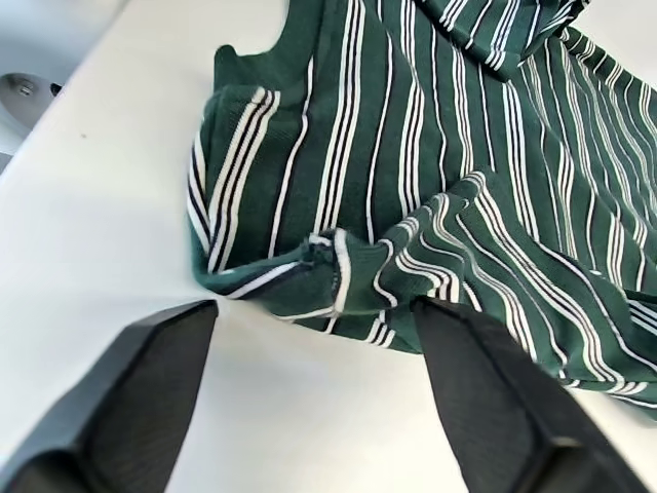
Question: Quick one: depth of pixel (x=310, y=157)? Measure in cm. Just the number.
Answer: 12.2

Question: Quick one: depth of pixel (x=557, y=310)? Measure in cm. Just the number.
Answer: 13.7

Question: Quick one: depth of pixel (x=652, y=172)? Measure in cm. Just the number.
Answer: 24.7

